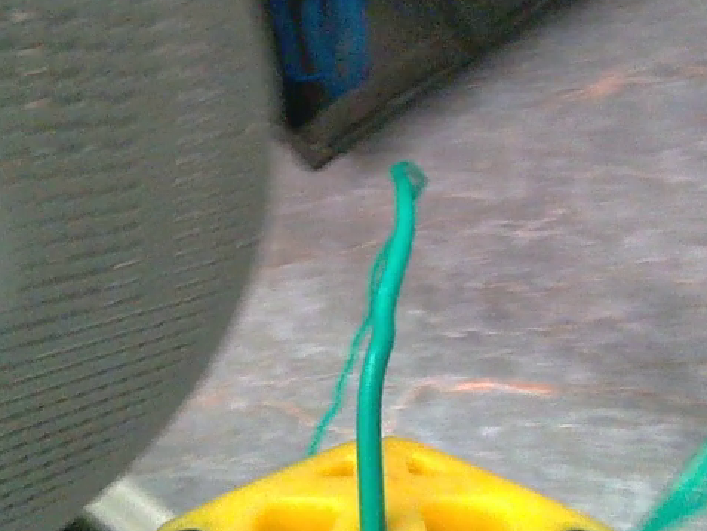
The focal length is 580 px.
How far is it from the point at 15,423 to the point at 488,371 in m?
0.249

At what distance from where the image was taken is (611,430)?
29.2cm

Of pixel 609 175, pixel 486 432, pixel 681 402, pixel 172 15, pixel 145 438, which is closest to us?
pixel 172 15

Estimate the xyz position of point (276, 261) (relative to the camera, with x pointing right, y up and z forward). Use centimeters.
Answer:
(-5.3, 0.3, 40.2)

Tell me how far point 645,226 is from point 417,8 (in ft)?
0.638

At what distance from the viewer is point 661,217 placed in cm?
28.7

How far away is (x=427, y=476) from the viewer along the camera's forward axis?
77mm

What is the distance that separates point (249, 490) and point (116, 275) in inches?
2.65

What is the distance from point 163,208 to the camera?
0.404 ft

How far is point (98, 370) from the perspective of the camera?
133mm

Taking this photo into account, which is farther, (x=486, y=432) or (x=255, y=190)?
(x=486, y=432)

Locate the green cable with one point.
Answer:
(377, 404)

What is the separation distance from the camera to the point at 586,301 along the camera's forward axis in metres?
0.303

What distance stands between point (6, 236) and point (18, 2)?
0.041m

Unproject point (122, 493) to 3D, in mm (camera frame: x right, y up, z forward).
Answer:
(-178, -175, 458)

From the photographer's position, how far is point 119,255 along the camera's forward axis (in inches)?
4.82

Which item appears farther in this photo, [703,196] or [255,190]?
[703,196]

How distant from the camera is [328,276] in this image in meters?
0.381
